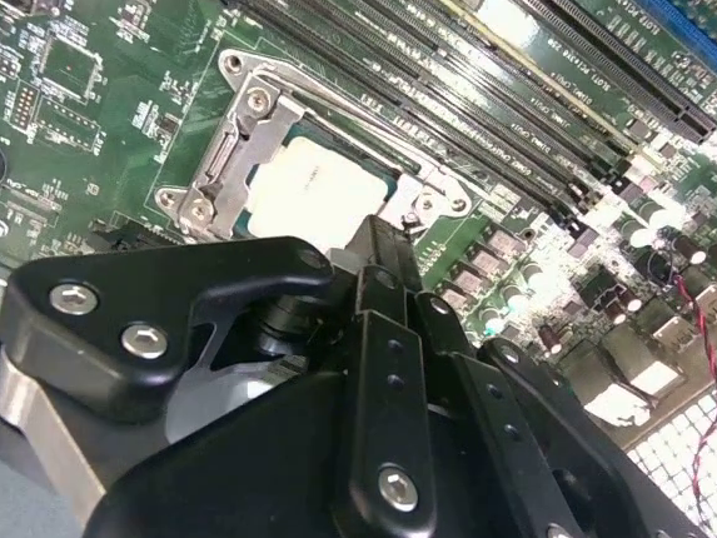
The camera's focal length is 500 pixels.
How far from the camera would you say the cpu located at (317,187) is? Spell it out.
eighteen centimetres
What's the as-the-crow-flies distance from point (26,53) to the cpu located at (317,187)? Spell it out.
eleven centimetres
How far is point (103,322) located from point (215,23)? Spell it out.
twelve centimetres
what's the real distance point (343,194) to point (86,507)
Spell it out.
fourteen centimetres
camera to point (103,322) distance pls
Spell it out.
seven centimetres
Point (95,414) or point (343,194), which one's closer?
point (95,414)
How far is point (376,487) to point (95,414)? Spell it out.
four centimetres
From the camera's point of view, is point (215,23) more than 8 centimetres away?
yes
